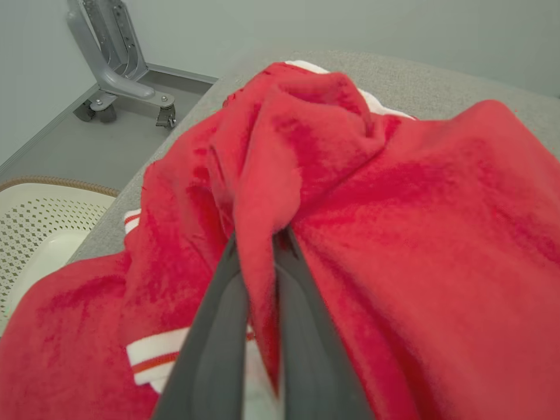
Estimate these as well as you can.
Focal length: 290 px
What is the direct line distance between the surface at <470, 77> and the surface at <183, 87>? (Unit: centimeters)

71.2 cm

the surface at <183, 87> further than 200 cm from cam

Nope

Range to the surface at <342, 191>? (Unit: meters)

0.139 m

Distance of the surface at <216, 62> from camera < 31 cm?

Nope

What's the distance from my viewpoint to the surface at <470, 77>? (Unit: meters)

0.281 m

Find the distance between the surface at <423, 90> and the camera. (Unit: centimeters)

26.1 cm

